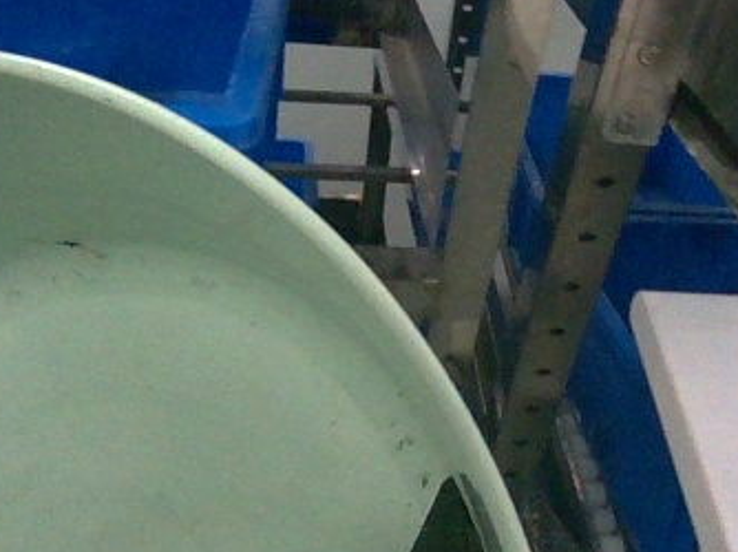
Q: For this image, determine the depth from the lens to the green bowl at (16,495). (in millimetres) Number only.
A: 118
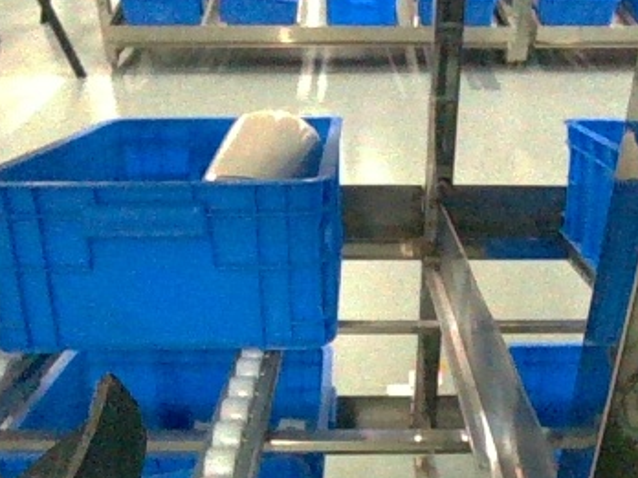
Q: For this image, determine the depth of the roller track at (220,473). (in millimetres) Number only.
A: 537
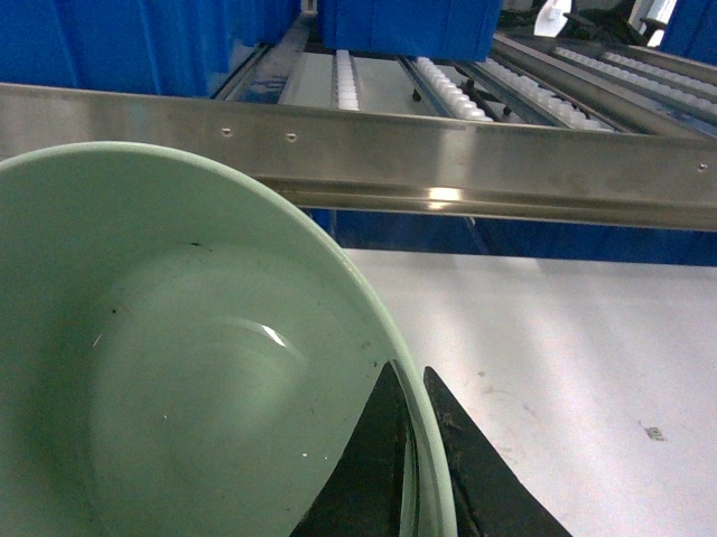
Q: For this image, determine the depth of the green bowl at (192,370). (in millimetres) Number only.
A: 114
